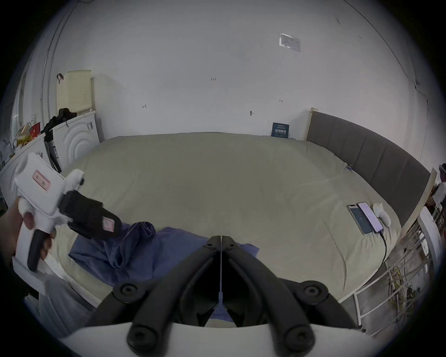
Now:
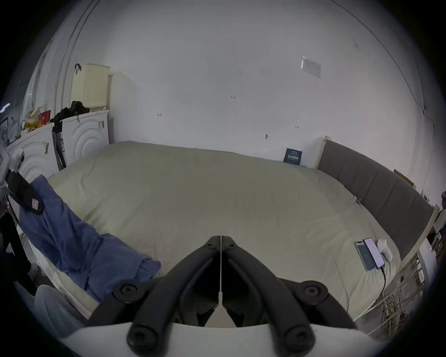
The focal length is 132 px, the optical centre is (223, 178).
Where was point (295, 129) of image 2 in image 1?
[279, 103]
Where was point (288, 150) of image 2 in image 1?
[274, 124]
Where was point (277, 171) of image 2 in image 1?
[264, 144]
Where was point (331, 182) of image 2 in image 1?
[320, 151]
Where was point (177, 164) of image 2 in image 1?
[164, 148]
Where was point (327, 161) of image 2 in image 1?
[315, 132]
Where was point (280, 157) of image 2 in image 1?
[268, 131]
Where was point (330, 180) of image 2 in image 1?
[319, 149]
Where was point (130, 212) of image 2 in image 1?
[121, 193]
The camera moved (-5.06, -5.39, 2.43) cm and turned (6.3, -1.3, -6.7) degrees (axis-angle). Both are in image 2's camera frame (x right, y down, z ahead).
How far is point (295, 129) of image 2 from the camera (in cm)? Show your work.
Match in image 1: (279, 103)
Lens distortion: too large to triangulate
Estimated depth ≈ 103.0 cm
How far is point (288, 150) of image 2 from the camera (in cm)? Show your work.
Match in image 1: (274, 124)
Lens distortion: too large to triangulate
Estimated depth ≈ 112.1 cm
